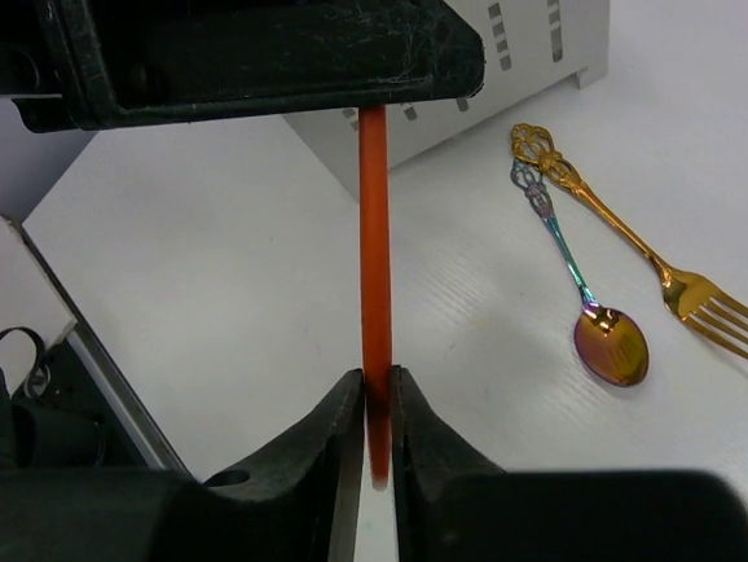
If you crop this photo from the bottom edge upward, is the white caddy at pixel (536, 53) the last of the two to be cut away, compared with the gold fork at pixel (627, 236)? Yes.
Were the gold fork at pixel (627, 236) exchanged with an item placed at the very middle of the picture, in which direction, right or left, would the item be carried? Right.
